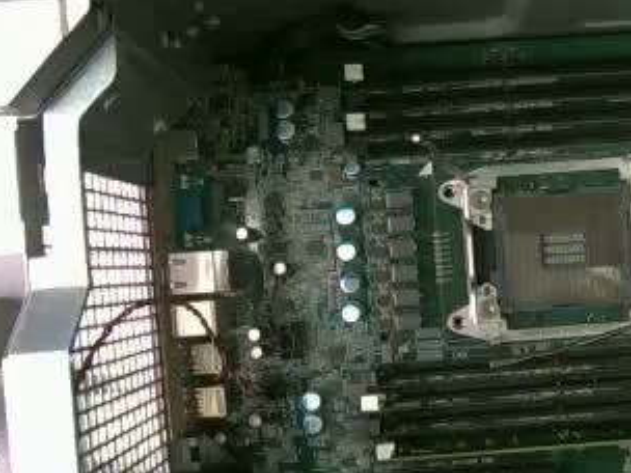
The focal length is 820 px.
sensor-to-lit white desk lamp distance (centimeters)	no lit white desk lamp visible
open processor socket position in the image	[567, 247]
